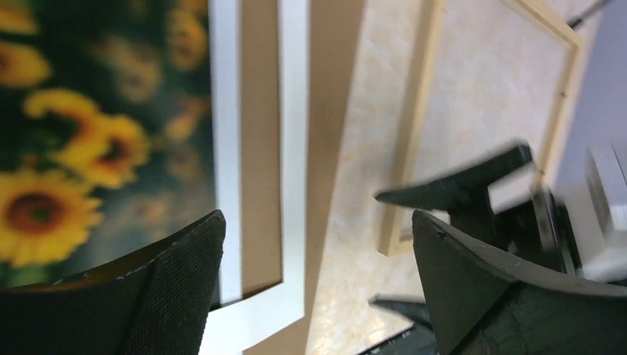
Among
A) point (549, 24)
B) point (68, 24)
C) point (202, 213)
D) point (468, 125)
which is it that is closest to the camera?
point (68, 24)

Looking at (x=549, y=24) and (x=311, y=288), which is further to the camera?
(x=549, y=24)

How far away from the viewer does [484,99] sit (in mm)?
434

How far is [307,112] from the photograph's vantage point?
0.27m

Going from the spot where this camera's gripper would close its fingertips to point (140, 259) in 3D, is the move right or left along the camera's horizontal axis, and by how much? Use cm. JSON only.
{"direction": "left", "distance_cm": 4.9}

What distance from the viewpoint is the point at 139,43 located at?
0.18m

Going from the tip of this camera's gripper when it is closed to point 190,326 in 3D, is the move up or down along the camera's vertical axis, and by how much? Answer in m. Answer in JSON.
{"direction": "down", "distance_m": 0.031}

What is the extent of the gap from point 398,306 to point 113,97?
9.25 inches

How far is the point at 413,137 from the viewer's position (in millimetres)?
338

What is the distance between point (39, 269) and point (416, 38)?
1.165ft

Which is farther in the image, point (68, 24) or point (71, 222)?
point (71, 222)

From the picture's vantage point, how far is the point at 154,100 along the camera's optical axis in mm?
197

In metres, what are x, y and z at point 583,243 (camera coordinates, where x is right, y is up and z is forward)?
(0.161, -0.040, 0.192)

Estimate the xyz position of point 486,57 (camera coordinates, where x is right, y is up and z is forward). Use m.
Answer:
(0.217, 0.156, 0.411)

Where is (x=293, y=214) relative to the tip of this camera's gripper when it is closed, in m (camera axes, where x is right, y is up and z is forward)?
(-0.022, -0.013, 0.134)

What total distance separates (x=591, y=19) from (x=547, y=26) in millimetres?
199

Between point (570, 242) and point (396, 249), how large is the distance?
7.29 inches

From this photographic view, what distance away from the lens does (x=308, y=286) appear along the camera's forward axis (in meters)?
0.32

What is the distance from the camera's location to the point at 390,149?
0.34 meters

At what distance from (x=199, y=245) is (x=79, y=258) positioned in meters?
0.13

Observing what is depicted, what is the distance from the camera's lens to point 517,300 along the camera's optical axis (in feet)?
0.23

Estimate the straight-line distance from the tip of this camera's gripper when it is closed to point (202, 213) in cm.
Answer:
11.9

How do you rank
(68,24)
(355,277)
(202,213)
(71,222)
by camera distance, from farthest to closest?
(355,277)
(202,213)
(71,222)
(68,24)

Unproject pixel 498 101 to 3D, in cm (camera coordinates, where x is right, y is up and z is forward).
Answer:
(26.0, 11.0, 45.9)

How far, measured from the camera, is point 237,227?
252 millimetres

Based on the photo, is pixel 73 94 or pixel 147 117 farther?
pixel 147 117

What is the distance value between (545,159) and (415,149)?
0.42m
